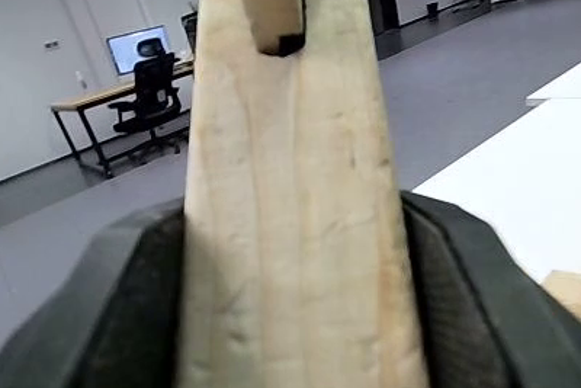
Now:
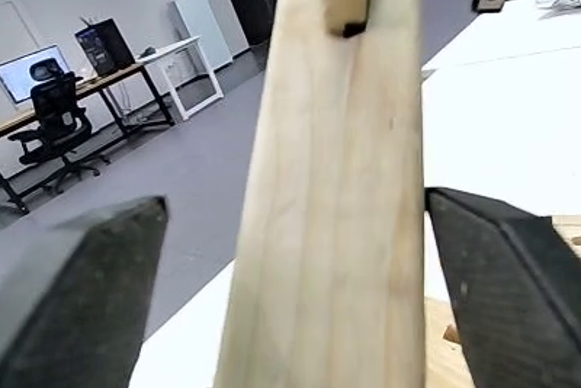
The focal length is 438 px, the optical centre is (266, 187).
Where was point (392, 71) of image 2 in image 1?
moved
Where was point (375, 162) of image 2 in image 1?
moved
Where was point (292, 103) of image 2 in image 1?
moved
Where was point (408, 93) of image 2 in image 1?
moved
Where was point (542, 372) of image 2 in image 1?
on the gripper
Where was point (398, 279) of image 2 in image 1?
moved
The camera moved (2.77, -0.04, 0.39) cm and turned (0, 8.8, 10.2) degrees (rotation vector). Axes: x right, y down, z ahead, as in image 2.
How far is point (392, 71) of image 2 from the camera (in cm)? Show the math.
In image 1: it moved, so can't triangulate
Estimated depth ~ 9.9 cm
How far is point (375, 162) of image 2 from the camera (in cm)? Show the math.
In image 1: it moved, so can't triangulate
Estimated depth ~ 9.2 cm
